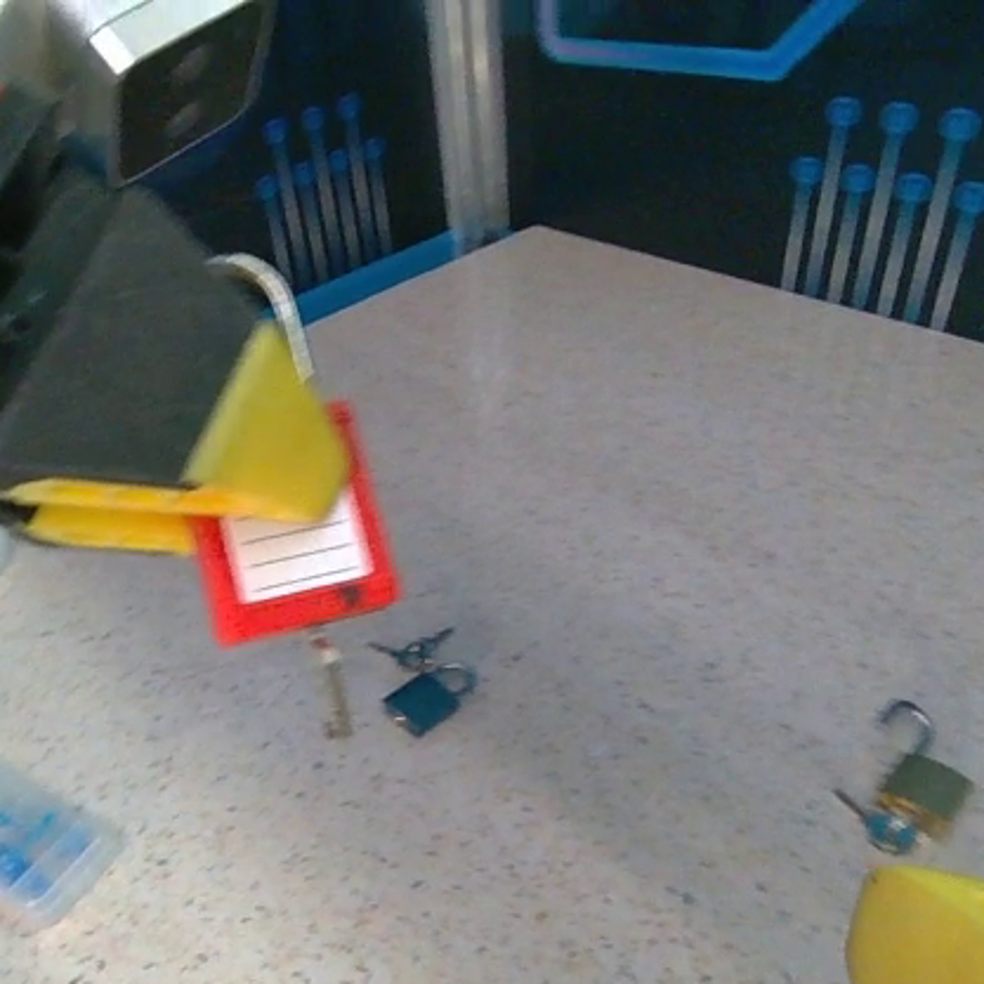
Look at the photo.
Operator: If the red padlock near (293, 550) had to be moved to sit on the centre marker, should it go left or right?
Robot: Right
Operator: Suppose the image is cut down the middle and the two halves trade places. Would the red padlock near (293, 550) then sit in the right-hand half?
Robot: Yes
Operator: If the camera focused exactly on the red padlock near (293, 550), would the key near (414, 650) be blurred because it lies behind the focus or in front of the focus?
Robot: Behind the focus
